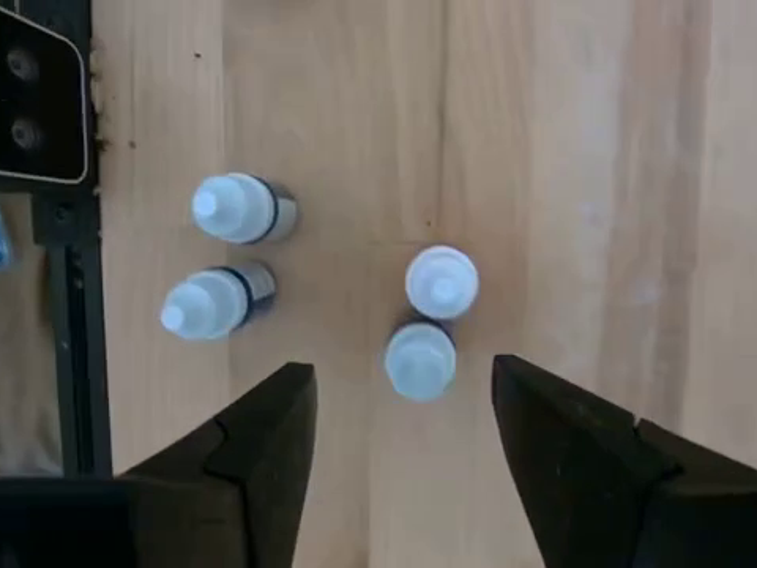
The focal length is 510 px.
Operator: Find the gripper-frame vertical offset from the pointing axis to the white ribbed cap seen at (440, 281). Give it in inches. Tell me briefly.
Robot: A correction of 0.7 inches up.
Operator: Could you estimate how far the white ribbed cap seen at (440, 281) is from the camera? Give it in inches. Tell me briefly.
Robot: About 4.4 inches.
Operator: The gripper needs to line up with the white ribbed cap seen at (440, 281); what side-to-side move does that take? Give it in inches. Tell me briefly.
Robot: Best guess: 0.3 inches to the right.
